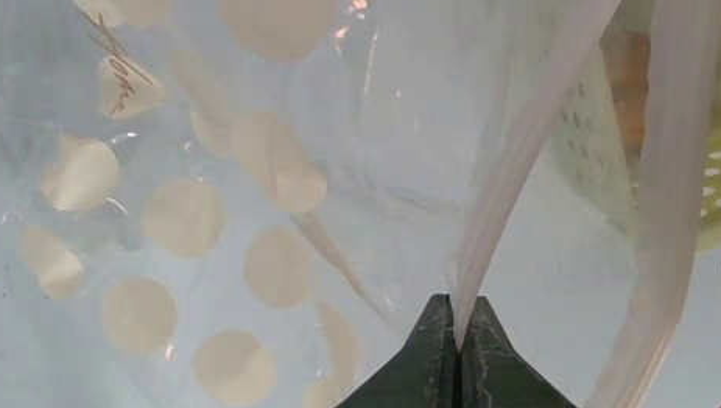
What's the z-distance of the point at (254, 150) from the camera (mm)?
315 millimeters.
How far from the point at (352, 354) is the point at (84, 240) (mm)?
132 millimeters.
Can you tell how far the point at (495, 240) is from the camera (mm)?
335 millimeters.
